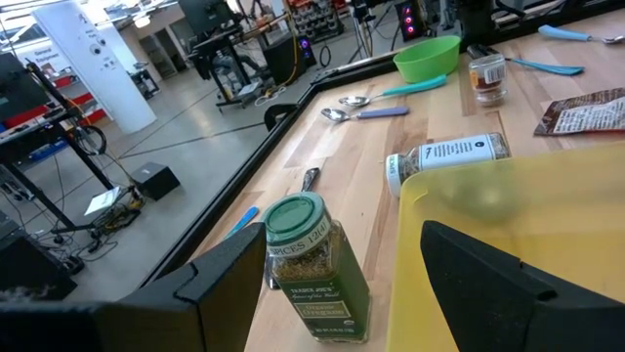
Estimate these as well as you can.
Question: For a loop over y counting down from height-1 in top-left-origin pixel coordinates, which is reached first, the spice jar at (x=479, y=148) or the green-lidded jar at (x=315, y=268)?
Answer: The green-lidded jar

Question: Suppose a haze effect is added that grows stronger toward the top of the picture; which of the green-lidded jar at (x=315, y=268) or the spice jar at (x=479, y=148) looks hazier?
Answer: The spice jar

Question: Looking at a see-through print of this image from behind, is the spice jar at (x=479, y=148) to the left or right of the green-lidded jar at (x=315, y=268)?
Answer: Left

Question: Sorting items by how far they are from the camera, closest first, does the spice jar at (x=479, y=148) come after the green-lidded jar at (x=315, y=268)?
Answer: Yes

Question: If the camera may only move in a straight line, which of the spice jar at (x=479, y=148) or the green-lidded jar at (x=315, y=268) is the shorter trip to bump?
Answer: The green-lidded jar

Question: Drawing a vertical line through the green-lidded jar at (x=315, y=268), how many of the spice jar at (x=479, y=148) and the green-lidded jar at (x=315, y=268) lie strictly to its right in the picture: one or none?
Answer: One

